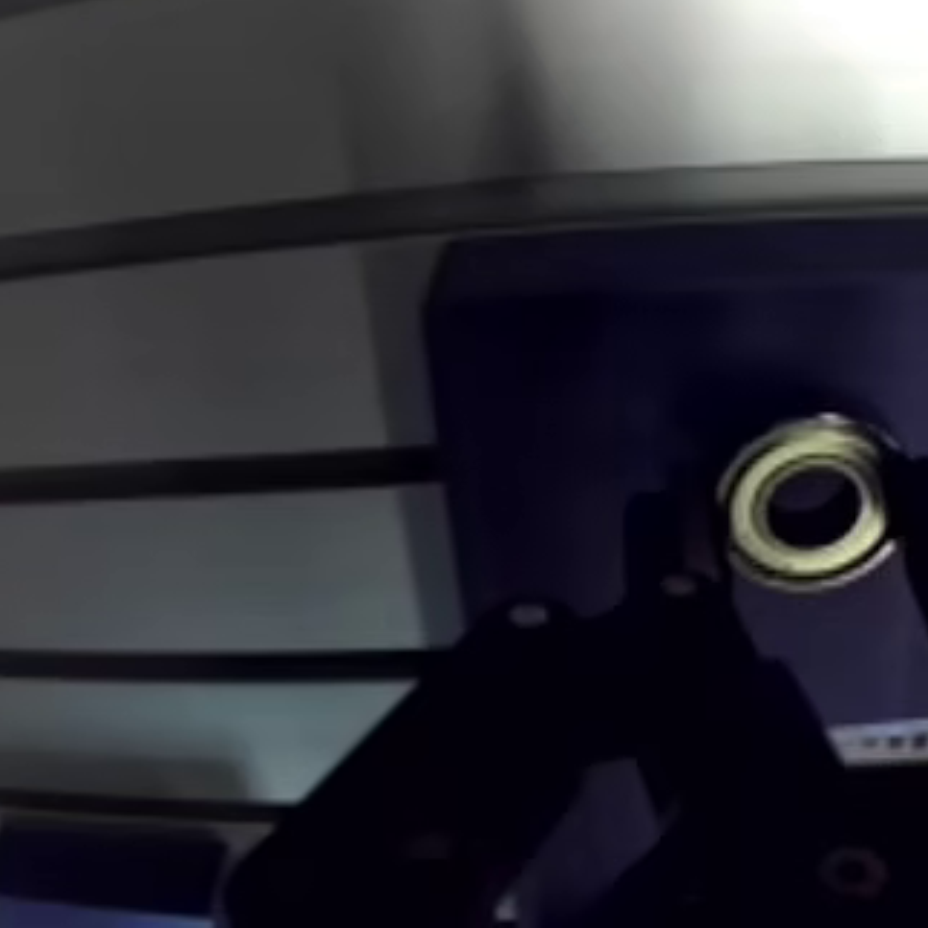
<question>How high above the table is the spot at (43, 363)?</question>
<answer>around 0.0 inches</answer>
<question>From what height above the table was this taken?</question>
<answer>around 7.1 inches</answer>
